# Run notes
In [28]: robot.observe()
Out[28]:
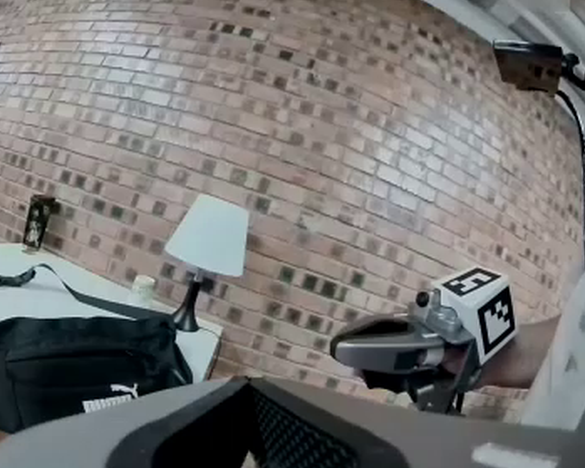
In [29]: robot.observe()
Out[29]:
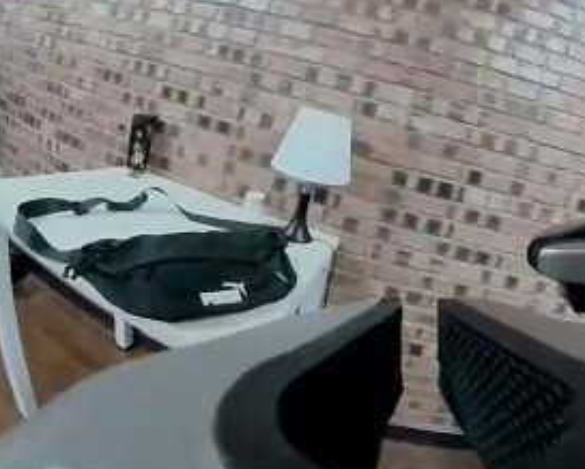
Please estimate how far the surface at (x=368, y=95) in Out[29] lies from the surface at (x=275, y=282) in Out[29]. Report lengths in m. 0.608 metres
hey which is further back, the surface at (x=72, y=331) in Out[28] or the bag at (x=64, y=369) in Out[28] the surface at (x=72, y=331) in Out[28]
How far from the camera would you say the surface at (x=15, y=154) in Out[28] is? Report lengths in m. 0.661 metres
